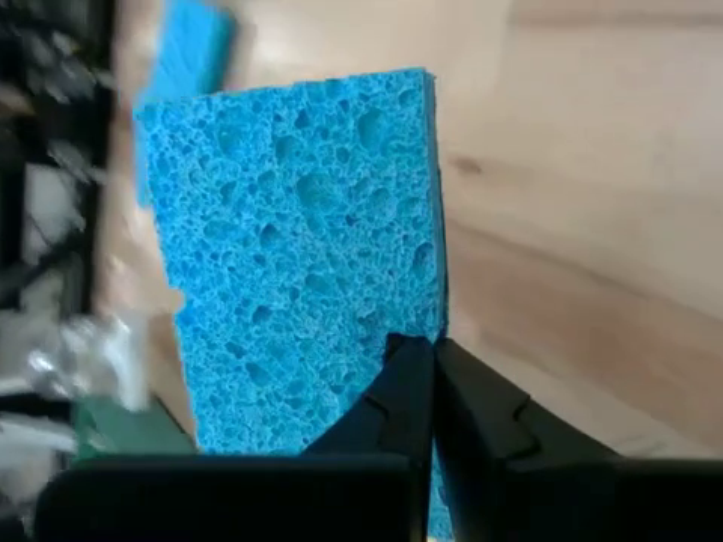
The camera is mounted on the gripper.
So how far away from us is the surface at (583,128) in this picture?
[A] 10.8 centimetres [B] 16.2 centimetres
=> B
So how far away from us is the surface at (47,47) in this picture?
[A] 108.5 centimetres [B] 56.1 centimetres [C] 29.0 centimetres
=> B
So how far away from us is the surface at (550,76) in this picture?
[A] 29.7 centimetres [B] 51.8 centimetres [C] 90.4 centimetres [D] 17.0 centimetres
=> D
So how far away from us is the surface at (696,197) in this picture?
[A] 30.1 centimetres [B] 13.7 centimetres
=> B
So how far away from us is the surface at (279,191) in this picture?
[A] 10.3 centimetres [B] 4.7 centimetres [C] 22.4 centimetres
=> A
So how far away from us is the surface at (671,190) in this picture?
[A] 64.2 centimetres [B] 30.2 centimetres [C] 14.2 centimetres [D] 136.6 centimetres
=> C
